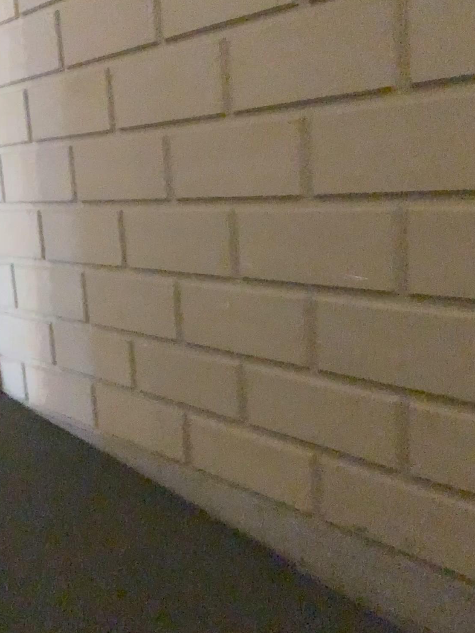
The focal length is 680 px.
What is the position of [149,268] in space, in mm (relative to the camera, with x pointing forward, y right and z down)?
(2771, -363, -198)

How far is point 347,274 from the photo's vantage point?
2.08 metres

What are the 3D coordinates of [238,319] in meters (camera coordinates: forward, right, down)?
(2.46, 0.00, 0.01)

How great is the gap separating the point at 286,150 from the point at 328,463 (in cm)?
104

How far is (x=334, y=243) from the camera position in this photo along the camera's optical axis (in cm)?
209

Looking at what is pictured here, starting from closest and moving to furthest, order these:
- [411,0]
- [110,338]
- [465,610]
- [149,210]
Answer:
[411,0], [465,610], [149,210], [110,338]

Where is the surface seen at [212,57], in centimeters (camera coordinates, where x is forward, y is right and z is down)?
(231, -8, -89)

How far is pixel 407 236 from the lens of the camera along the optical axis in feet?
6.26

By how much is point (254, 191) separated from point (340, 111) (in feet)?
1.41

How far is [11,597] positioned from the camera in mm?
2218

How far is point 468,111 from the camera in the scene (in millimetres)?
1713

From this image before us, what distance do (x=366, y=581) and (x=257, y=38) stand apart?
179 cm

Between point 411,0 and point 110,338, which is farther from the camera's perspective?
point 110,338

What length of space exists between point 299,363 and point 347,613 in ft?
2.63

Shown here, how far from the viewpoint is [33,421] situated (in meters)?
3.55

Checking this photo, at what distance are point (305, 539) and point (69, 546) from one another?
86cm

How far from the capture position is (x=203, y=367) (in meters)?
2.65

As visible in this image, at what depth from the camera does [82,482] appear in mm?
2941

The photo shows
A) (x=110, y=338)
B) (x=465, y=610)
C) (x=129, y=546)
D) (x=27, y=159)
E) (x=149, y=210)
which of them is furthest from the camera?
(x=27, y=159)

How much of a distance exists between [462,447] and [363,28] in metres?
1.20

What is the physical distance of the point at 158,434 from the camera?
9.65 ft

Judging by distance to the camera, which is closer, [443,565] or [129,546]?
[443,565]

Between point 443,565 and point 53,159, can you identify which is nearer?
point 443,565
